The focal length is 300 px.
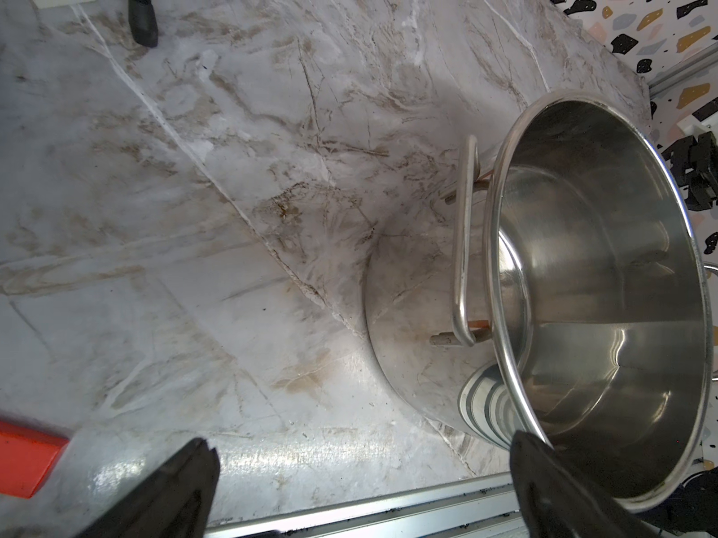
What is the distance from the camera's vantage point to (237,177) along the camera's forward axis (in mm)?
265

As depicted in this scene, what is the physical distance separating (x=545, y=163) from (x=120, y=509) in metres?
0.339

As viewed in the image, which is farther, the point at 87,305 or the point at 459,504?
the point at 459,504

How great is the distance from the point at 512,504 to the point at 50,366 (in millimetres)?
462

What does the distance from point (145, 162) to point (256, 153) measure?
8.4 centimetres

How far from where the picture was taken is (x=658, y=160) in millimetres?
242

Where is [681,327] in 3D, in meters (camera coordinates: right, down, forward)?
(0.279, 0.047, 0.254)

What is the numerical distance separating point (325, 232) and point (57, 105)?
20.8cm

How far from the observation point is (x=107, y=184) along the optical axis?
225mm

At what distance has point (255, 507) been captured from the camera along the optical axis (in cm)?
23.6

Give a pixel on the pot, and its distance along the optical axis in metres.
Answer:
[592, 233], 0.302 metres

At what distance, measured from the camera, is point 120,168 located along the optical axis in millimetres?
230

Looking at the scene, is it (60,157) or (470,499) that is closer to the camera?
(60,157)

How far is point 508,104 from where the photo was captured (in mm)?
440

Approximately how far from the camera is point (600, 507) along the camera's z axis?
61 millimetres

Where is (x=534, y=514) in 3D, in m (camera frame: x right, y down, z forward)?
(0.048, 0.063, 0.080)

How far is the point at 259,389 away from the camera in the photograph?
0.250m

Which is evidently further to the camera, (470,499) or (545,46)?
(545,46)
